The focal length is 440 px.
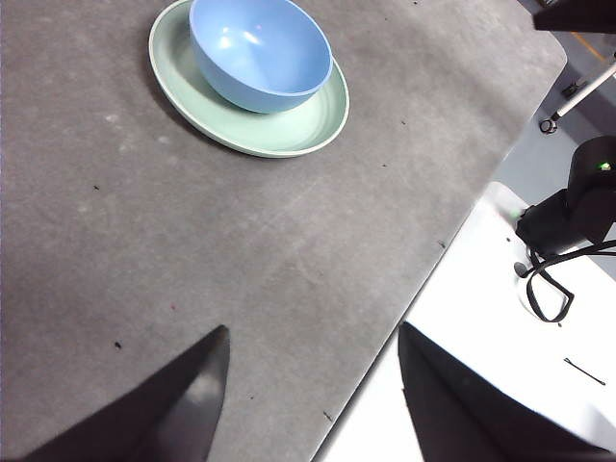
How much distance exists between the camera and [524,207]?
0.550m

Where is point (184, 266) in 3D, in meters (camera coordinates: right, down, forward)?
(-0.101, 0.027, 0.336)

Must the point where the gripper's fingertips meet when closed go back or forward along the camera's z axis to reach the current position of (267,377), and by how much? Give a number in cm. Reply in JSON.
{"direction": "forward", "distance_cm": 20.2}

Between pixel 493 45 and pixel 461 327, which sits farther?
pixel 493 45

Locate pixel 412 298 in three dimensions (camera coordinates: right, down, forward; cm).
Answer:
(9.2, 6.4, 41.5)

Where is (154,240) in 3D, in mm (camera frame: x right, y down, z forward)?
(-123, 7, 335)

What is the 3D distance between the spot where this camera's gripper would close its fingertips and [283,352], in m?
0.226

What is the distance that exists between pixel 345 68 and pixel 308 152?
178 millimetres

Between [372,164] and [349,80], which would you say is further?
[349,80]

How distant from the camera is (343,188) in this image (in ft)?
1.451

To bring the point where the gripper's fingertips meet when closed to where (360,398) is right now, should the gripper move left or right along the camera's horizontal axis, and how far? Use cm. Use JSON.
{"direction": "right", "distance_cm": 3.5}

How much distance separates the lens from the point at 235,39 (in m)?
0.459

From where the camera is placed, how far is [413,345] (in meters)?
0.105

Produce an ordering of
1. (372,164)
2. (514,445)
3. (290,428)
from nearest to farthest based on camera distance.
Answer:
(514,445)
(290,428)
(372,164)

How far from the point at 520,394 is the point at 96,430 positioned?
1.411ft

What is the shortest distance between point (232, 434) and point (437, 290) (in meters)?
0.236

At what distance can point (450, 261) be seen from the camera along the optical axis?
45.7 centimetres

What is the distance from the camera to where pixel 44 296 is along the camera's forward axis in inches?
11.27

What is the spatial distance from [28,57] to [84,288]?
0.207m

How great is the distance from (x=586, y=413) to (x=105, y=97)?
1.785 feet

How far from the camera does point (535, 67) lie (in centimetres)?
74.8

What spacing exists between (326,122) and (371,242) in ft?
0.451

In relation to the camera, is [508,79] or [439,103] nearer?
[439,103]

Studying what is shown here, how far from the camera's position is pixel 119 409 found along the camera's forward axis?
8.0 centimetres

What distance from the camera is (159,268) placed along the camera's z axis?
0.327 m

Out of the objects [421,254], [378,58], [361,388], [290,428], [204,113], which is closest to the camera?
[290,428]

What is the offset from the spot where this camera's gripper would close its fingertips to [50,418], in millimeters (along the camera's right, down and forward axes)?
(-158, 81, 137)
